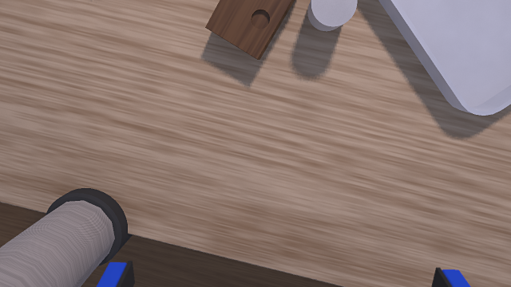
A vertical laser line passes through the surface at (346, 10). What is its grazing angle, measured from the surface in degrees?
90°.

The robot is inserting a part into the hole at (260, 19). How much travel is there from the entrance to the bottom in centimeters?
0.5 cm.

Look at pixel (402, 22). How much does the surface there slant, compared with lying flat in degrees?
89°.

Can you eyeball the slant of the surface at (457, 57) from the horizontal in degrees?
0°.

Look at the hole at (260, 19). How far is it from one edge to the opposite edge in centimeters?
1.7 cm.

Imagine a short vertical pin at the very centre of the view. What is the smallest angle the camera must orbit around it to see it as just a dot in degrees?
13°.

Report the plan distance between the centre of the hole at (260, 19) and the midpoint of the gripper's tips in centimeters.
10.8 cm.

